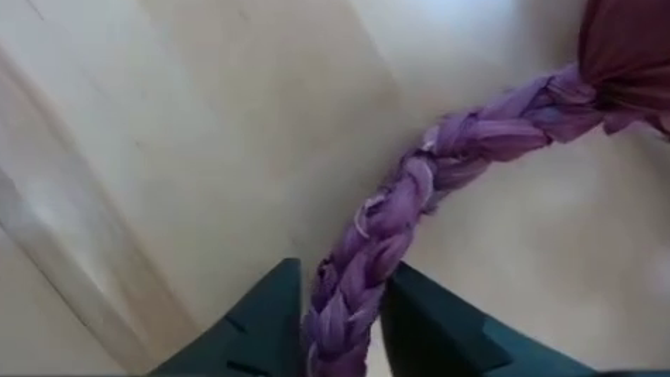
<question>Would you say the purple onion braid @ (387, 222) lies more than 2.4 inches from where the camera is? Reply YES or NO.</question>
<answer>YES</answer>
